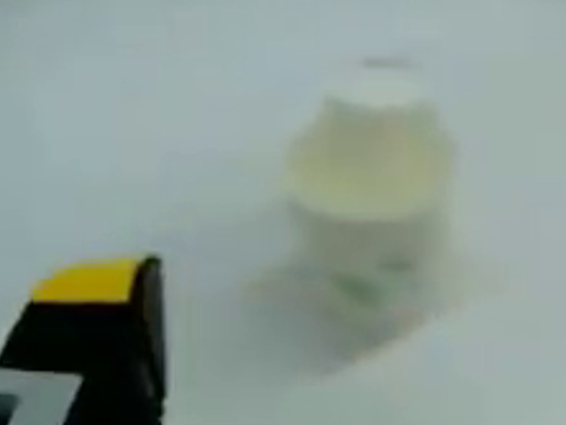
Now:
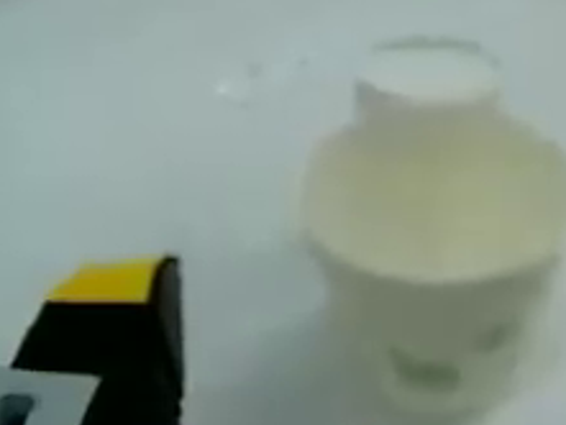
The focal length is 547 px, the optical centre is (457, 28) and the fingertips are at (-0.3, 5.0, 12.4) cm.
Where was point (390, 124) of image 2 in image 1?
[352, 129]
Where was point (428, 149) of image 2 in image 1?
[387, 153]
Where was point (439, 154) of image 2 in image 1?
[397, 158]
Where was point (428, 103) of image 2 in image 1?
[382, 109]
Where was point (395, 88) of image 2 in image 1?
[356, 97]
